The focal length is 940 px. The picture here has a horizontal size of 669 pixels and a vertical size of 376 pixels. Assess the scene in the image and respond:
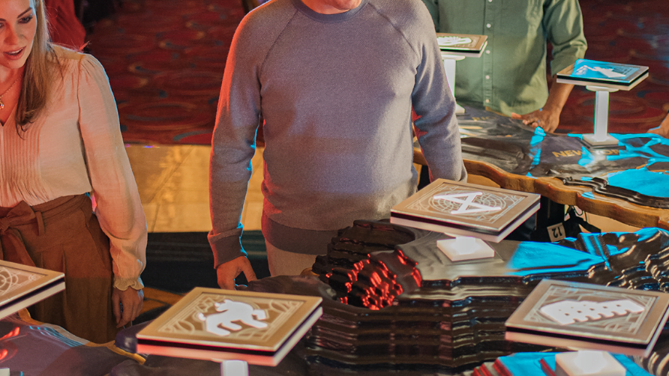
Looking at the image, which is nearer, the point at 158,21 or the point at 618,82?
the point at 618,82

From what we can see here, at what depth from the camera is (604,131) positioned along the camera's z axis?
10.5ft

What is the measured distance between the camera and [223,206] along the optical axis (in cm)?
232

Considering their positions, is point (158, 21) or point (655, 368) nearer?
point (655, 368)

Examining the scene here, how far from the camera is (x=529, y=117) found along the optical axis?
3402 millimetres

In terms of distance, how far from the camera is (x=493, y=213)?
1.93m

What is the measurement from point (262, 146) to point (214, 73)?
1992 millimetres

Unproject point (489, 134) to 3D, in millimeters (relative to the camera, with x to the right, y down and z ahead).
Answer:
(539, -186, 3260)

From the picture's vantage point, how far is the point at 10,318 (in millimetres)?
2028

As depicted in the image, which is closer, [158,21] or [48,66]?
[48,66]

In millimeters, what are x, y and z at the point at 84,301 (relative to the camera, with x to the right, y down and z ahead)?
(-649, 294, 2488)

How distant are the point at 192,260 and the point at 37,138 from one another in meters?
2.02

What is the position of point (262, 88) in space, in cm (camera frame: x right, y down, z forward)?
(-17, -24, 225)

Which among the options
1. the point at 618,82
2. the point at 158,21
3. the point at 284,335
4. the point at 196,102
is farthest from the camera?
the point at 158,21

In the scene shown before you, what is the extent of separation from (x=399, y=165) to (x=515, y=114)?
1.27 meters

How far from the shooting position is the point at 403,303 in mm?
1855

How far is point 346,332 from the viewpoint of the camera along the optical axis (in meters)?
1.84

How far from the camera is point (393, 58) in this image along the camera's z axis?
7.32 ft

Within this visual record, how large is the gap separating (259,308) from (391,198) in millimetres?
825

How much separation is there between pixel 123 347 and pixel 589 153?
1.79 metres

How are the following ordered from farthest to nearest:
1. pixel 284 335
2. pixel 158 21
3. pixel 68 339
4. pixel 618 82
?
pixel 158 21 > pixel 618 82 > pixel 68 339 > pixel 284 335

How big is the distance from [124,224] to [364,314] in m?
0.82

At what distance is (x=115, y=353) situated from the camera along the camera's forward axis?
6.22ft
